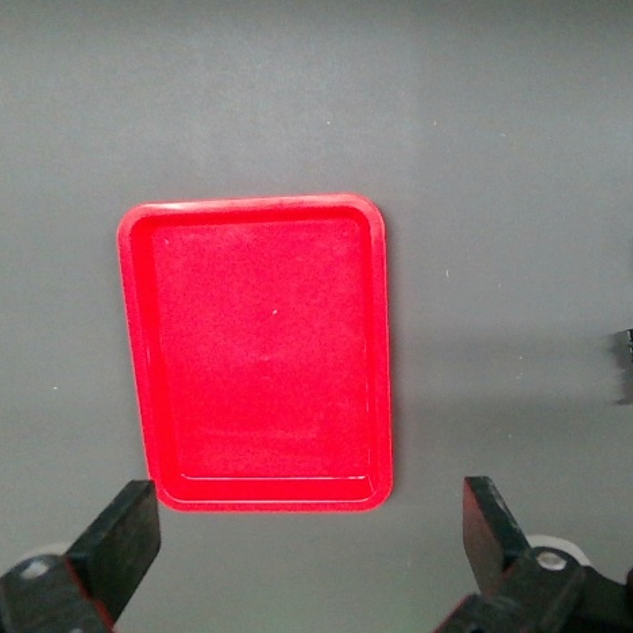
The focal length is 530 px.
- the tray @ (141, 365) along-axis offset from the jaw tips: 38.4 centimetres.
- the tray @ (141, 365) L/R of the jaws: Left.
